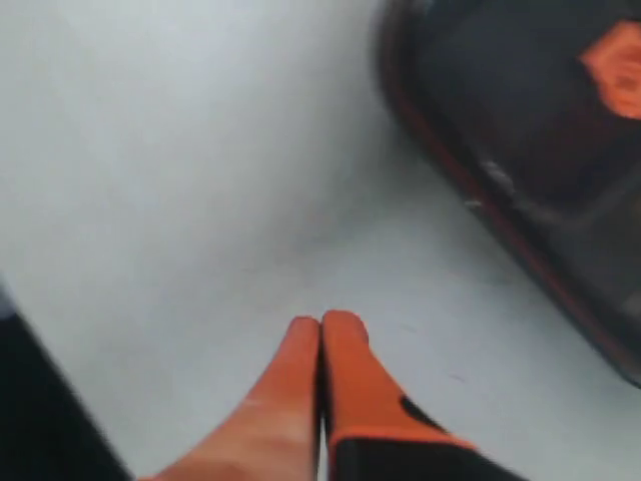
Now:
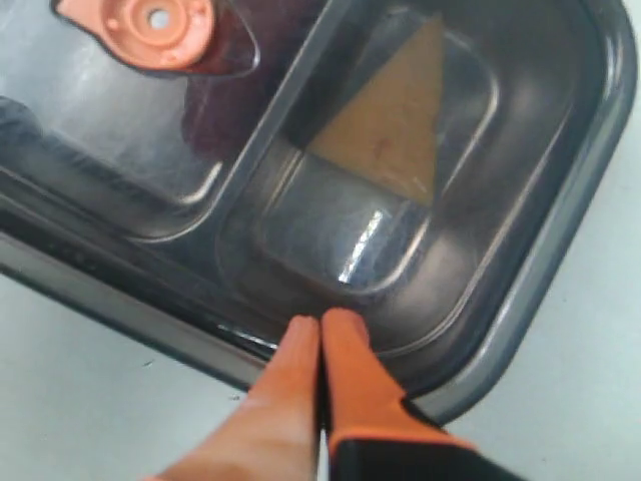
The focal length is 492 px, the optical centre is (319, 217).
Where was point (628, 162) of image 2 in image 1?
out of view
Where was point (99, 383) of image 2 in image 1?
[404, 356]
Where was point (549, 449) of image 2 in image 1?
out of view
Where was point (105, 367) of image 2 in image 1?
[413, 347]
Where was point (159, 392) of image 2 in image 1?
[443, 381]
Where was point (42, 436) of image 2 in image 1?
hidden
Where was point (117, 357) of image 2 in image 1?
[424, 343]
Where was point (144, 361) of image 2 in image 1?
[441, 354]
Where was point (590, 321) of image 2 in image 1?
out of view
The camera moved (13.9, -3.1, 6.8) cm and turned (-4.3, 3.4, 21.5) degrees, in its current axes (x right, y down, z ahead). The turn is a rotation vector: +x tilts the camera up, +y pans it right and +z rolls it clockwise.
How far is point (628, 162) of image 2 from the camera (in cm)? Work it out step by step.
Same point in image 1: out of view, so can't triangulate
Depth by eye ~ 21.2 cm
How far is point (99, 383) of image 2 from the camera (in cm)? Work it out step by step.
Same point in image 1: (404, 356)
Lens distortion: small
Without the rotation = (404, 356) rotated by (4.3, -3.4, -21.5) degrees = (411, 282)
Disparity in x = 411 - 99 = 312 px
Pixels from centre = 411 - 319 = 92 px
Depth = (focal length * move right - pixels from centre * move ahead) / disparity = (492 * 13.9 - 92 * 6.8) / 312 = (6838.8 - 625.6) / 312 = 6213.2 / 312 = 19.9 cm
